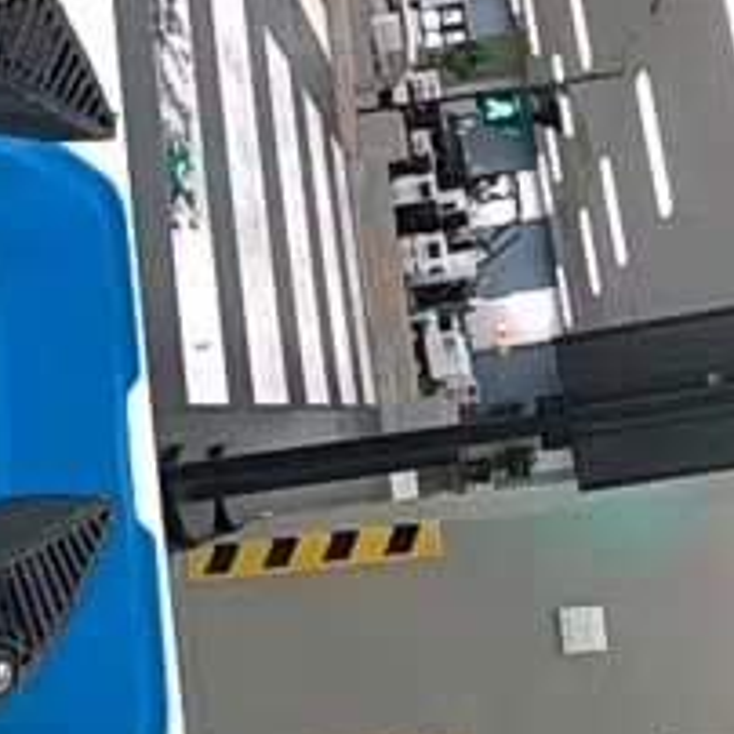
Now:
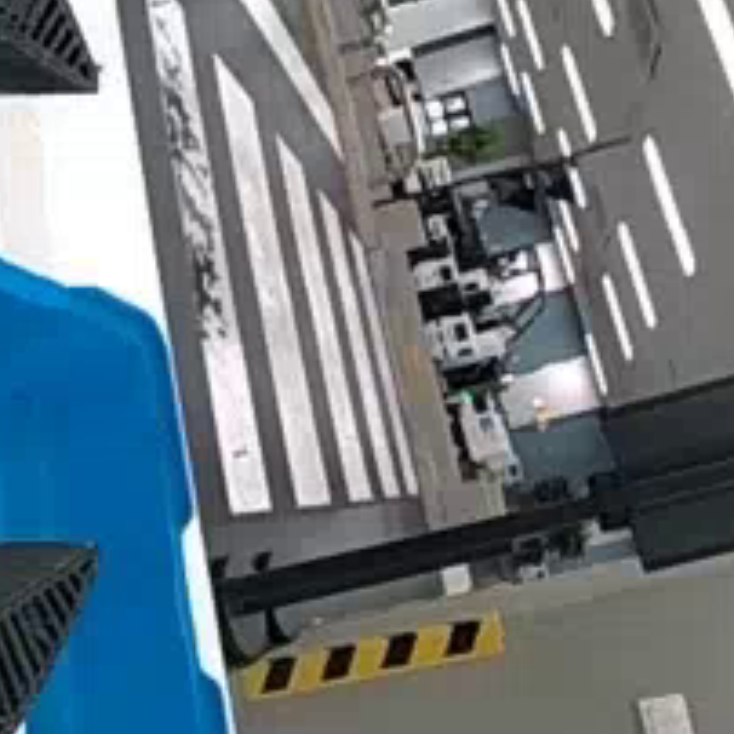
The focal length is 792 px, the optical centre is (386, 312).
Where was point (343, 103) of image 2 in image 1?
[336, 1]
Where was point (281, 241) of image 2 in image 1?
[261, 140]
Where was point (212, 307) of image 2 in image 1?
[185, 198]
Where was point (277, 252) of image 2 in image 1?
[256, 151]
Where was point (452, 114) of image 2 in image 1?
[448, 26]
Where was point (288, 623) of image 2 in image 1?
[237, 512]
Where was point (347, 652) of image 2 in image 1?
[289, 543]
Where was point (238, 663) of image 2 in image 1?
[182, 546]
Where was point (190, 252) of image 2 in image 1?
[166, 139]
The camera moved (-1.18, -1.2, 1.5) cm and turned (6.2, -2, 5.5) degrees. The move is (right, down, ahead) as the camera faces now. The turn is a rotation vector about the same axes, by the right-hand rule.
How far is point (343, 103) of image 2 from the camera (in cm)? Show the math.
Same point in image 1: (336, 1)
Lens distortion: small
With the camera's turn undone = (336, 1) rotated by (-6.2, 2, -5.5) degrees = (341, 101)
Disparity in x = 341 - 343 = -2 px, too small to triangulate
Depth by eye ≈ 705.3 cm
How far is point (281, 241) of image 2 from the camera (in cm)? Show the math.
Same point in image 1: (261, 140)
Lens distortion: small
With the camera's turn undone = (261, 140) rotated by (-6.2, 2, -5.5) degrees = (280, 240)
Disparity in x = 280 - 281 = -1 px, too small to triangulate
Depth by eye ≈ 410.7 cm
